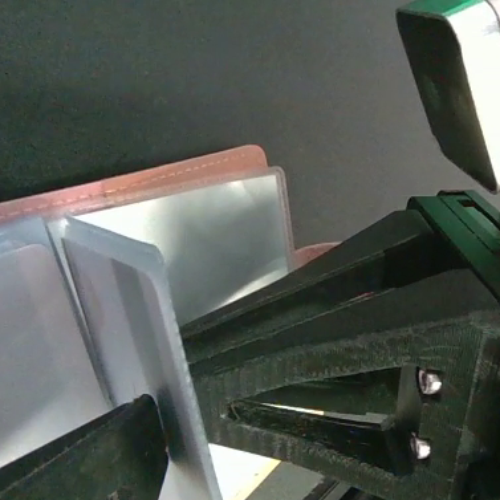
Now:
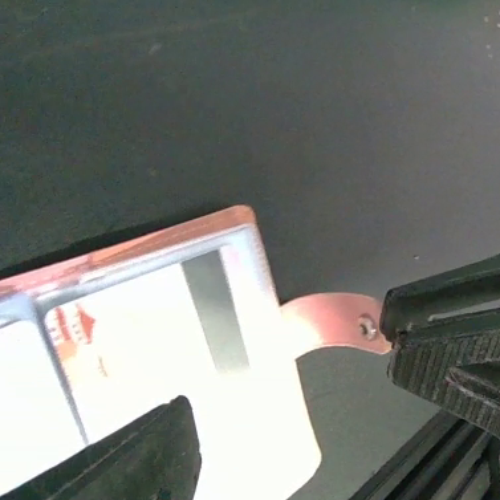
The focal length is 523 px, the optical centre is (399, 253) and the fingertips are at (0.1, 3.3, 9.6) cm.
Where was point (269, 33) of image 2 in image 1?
out of view
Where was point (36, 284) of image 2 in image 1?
[48, 208]
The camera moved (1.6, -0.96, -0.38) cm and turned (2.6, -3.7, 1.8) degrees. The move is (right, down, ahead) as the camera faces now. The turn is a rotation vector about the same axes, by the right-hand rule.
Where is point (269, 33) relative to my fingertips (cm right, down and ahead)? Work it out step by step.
Match in image 1: out of view, so can't triangulate
Estimated depth: about 19.5 cm
Right of the camera = (x - centre x) * depth / focal length = (269 - 399) * 19.5 / 523 = -4.8 cm
Down from the camera = (y - centre y) * depth / focal length = (33 - 253) * 19.5 / 523 = -8.2 cm
Offset = (right, down, depth) - fingertips = (-4.8, -8.2, 19.5) - (0.1, 3.3, 9.6) = (-4.9, -11.5, 9.9) cm
Between the fingers? no
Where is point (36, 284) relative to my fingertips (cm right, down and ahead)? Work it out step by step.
Match in image 1: (48, 208)
Lens distortion: small
Without the rotation = (48, 208) rotated by (-2.6, 3.7, -1.8) degrees = (95, 243)
Shift in x = 95 - 36 = 59 px
Pixels from centre = 95 - 399 = -304 px
Depth = (focal length * move right - pixels from centre * move ahead) / shift = (523 * 1.6 - (-304) * (-0.38)) / 59 = (836.8 - 115.52) / 59 = 721.28 / 59 = 12.2 cm
Right of the camera = (x - centre x) * depth / focal length = (36 - 399) * 12.2 / 523 = -8.5 cm
Down from the camera = (y - centre y) * depth / focal length = (284 - 253) * 12.2 / 523 = 0.7 cm
Offset = (right, down, depth) - fingertips = (-8.5, 0.7, 12.2) - (0.1, 3.3, 9.6) = (-8.6, -2.6, 2.6) cm
Between the fingers? no
